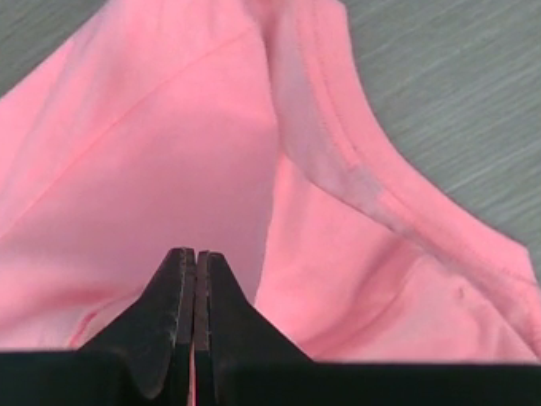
Operator: What's the distance to the spot at 468,83 from the camera position in cm? No need to be exact. Number only.
Robot: 28
Operator: In this picture, how far from the camera is the spot at 132,228 in cm? No need to be exact. Number only.
Robot: 28
Operator: The collar located at 221,115 and the spot at 473,277: distance in cm? No need to be exact. Number only.
Robot: 13
Operator: depth from camera for the collar located at 221,115
[cm] No need to be exact. Number only.
Robot: 27
Operator: What's the depth to the spot at 247,88 in cm? No need to be exact. Number only.
Robot: 27
